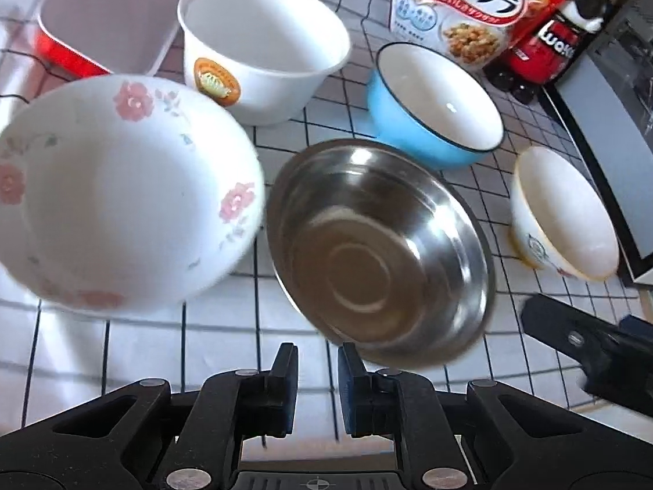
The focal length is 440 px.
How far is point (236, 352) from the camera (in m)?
0.266
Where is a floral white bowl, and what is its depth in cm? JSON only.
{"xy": [119, 192], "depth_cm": 27.4}
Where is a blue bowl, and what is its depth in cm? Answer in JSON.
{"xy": [434, 106], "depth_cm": 42.3}
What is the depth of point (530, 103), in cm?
62.5
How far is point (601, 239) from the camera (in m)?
0.394
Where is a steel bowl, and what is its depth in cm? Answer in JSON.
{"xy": [379, 250], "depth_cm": 33.3}
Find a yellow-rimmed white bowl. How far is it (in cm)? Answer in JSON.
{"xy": [564, 213], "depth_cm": 42.1}
